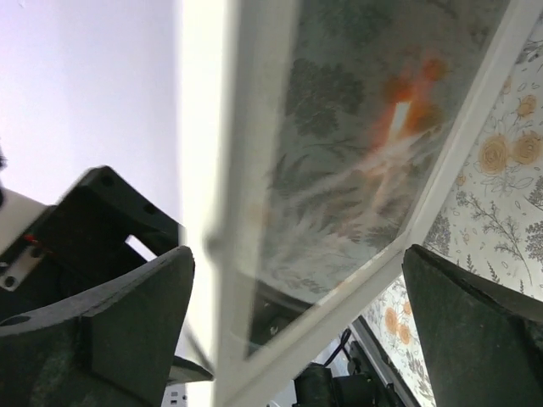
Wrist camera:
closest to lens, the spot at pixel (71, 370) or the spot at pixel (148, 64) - The spot at pixel (71, 370).
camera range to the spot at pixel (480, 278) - 10.0 centimetres.
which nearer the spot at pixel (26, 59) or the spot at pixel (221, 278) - The spot at pixel (221, 278).
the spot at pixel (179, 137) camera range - 71.8 centimetres.
